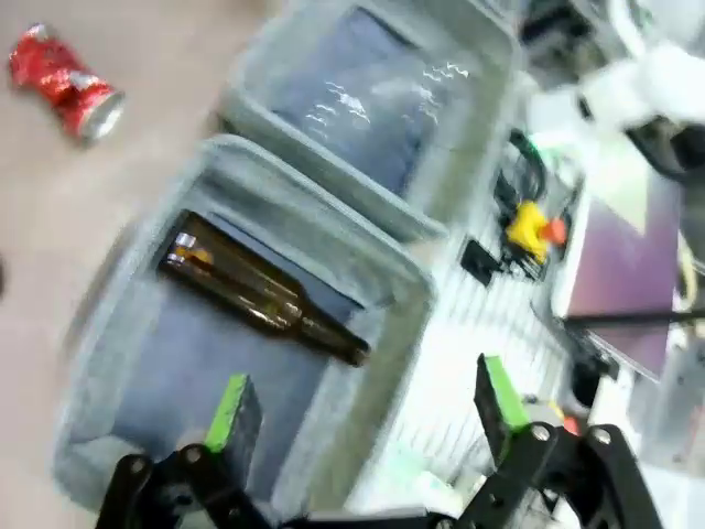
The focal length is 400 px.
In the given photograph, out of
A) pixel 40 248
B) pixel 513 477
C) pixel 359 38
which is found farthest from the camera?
pixel 359 38

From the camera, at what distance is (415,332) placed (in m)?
0.334

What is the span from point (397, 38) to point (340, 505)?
1.661 ft

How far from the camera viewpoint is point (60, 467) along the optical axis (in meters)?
0.191

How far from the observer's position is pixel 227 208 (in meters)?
0.324

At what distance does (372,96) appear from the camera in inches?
16.26

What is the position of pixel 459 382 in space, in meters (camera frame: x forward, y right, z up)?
(0.612, 0.172, -0.181)

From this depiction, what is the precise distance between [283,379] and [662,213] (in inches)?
41.68

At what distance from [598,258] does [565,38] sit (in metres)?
1.336

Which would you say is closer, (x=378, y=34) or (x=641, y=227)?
(x=378, y=34)

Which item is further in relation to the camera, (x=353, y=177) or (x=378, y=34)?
(x=378, y=34)

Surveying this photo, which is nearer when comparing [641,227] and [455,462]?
[455,462]

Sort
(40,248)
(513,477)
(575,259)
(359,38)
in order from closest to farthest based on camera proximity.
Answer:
(513,477), (40,248), (359,38), (575,259)

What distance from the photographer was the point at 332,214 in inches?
12.01

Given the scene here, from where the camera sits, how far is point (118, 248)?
0.286 metres

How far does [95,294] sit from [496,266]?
0.599 m

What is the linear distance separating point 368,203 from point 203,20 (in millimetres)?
260

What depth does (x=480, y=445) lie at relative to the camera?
62.0cm

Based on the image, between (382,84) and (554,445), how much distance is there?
0.421 meters

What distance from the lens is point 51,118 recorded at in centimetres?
25.8

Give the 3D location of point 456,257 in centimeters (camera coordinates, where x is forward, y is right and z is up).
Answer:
(63.6, 16.9, 2.2)

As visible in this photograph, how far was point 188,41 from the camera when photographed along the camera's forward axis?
1.059 feet

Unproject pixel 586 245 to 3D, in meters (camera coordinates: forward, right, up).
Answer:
(0.760, 0.504, 0.055)
